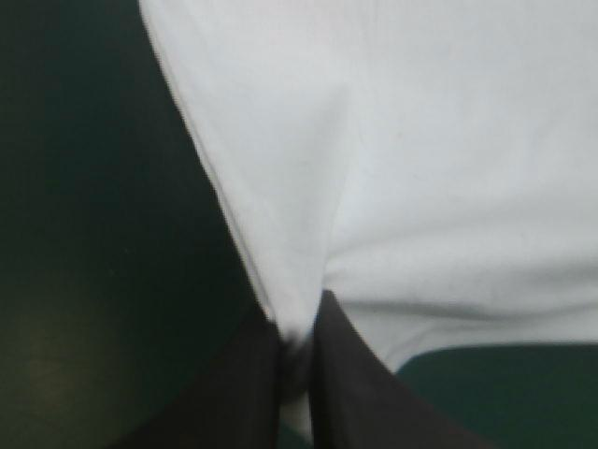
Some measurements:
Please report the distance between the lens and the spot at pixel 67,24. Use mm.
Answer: The spot at pixel 67,24 sits about 246 millimeters away.
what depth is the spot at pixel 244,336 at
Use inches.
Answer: I'd estimate 3.6 inches.
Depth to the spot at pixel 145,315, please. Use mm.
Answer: Around 247 millimeters.
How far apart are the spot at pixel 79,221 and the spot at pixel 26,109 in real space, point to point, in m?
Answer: approx 0.064 meters
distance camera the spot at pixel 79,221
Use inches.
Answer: The spot at pixel 79,221 sits about 9.6 inches away.
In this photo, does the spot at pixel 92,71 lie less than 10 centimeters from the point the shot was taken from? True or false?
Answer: false
